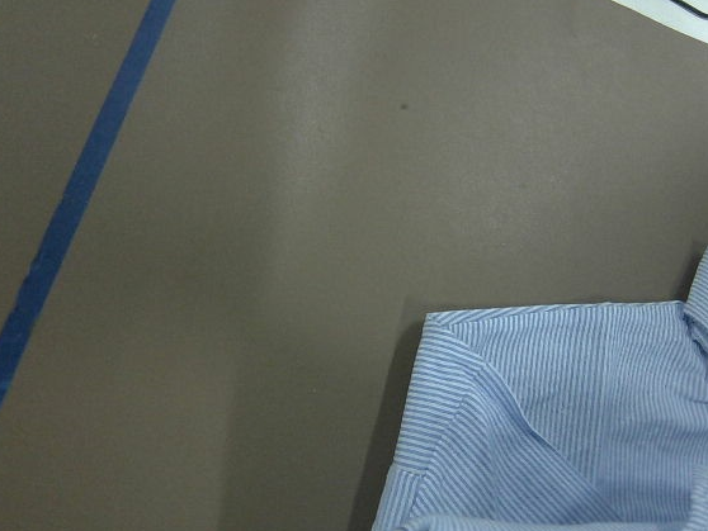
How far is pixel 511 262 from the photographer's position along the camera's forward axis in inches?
11.02

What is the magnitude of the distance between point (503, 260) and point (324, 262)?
87mm

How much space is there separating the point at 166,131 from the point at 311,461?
0.492 ft

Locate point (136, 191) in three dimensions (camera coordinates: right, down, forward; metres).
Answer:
(-0.089, -0.030, 0.243)

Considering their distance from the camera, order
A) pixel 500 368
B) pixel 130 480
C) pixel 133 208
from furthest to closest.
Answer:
pixel 500 368 > pixel 133 208 > pixel 130 480

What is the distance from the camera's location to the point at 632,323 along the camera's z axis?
0.928 ft

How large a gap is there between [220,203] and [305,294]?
0.173 feet

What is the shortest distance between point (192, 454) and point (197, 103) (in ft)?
0.480

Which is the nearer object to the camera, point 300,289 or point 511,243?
point 300,289

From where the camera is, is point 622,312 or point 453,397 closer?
point 453,397

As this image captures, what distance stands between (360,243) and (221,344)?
7.4 cm

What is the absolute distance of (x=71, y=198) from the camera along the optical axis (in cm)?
23.6

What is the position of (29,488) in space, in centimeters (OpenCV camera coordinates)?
(-11.4, 7.8, 21.0)

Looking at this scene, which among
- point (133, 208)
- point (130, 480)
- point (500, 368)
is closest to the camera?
point (130, 480)

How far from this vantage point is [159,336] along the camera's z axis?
0.233m

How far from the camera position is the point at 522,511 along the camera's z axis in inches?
9.76

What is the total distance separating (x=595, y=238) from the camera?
0.295 m

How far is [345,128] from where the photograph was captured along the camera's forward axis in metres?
0.274

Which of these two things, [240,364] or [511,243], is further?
[511,243]

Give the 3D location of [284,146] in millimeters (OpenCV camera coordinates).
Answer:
(-31, -53, 264)

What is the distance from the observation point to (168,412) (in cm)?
22.7

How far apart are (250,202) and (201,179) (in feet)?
0.074

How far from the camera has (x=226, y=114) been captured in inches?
10.26
